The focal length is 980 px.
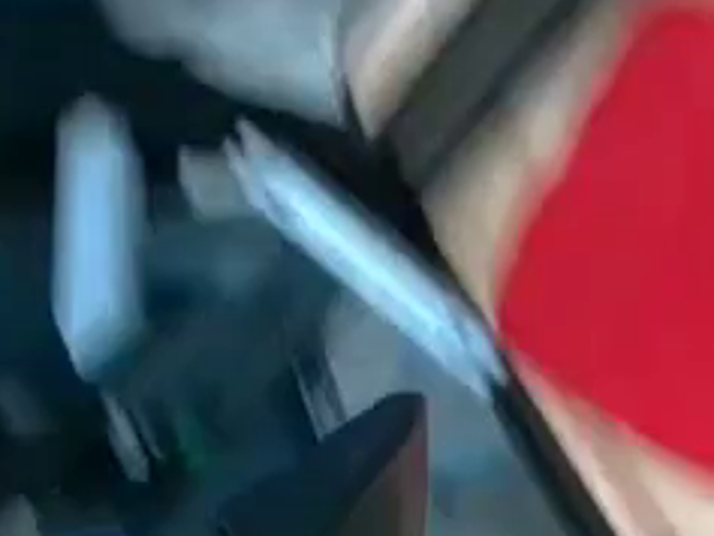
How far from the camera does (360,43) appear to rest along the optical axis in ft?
2.098

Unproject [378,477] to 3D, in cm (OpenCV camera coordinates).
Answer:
(0.2, 1.8, 8.4)

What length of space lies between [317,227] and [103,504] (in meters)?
0.247

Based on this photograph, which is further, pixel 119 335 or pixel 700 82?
pixel 119 335

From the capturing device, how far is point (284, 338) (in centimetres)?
60.7

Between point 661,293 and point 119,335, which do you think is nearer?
point 661,293

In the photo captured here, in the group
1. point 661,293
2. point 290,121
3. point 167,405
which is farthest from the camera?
point 167,405

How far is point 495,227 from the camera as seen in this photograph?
0.506 metres

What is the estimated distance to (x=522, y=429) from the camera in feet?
1.466

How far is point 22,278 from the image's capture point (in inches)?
45.26

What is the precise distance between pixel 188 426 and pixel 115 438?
0.042 m

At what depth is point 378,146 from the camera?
0.572 meters

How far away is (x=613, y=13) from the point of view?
484mm

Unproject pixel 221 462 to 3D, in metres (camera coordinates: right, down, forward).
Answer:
(-0.082, 0.122, 0.642)

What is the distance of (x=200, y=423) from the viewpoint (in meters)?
0.635

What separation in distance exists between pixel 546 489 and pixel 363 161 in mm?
202

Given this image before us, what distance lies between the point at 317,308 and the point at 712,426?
0.278 meters

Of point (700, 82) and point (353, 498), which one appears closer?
point (353, 498)

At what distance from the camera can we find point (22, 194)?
1.139 metres

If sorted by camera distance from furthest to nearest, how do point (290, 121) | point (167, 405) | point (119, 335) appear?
point (119, 335), point (167, 405), point (290, 121)

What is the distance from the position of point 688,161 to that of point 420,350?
0.171m

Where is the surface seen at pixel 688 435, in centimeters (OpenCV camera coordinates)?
(13.3, 6.7, 37.7)
